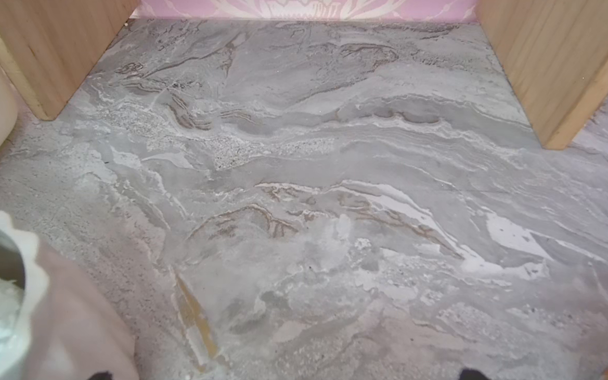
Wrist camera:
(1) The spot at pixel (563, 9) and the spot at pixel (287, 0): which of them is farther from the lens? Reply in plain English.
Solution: Seen from the camera, of the spot at pixel (563, 9) and the spot at pixel (287, 0) the further one is the spot at pixel (287, 0).
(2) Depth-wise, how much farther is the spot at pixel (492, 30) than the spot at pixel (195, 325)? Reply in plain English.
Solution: How much farther the spot at pixel (492, 30) is than the spot at pixel (195, 325) from the camera: 17.1 cm.
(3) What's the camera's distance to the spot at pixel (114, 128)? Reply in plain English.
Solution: The depth of the spot at pixel (114, 128) is 26.5 cm.
